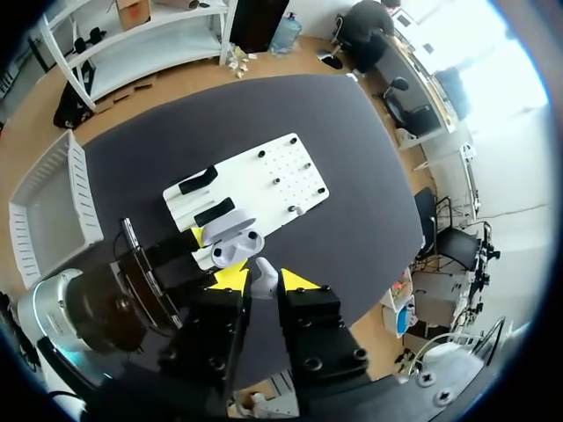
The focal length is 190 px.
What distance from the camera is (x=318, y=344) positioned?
5.5 cm

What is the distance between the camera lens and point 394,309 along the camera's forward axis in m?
1.049

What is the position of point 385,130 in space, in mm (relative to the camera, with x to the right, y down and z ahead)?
(395, -257, 512)

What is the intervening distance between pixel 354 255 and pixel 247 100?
1.421ft

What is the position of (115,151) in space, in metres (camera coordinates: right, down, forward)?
(-0.315, -0.109, 0.269)

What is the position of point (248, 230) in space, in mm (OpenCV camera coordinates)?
(-19, 22, 159)

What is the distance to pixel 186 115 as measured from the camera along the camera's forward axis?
1.063 feet

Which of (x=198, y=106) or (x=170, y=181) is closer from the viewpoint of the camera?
(x=170, y=181)

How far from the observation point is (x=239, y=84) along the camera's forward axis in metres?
0.369

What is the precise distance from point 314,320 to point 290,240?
0.935 ft

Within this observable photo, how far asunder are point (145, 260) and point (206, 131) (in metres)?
0.280

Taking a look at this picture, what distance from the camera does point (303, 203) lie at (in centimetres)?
36.8

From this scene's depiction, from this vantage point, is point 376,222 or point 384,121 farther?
point 384,121

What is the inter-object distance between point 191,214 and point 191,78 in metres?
1.322

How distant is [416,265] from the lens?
4.720ft

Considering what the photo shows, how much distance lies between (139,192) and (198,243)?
226 millimetres

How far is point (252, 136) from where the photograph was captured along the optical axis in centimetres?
36.0

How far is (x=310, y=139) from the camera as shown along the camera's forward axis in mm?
401

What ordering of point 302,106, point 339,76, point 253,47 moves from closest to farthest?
point 302,106, point 339,76, point 253,47

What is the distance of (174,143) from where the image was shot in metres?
0.310

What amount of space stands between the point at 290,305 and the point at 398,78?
6.127 ft

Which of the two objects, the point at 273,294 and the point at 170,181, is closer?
the point at 273,294

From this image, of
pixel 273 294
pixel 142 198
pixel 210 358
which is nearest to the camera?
pixel 210 358
